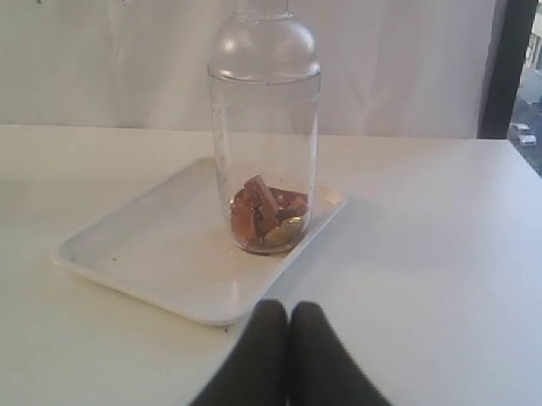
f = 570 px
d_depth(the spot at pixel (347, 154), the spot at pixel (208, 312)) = 27 cm.
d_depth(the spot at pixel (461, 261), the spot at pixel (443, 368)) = 11 cm.
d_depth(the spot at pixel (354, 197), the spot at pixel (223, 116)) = 14 cm.
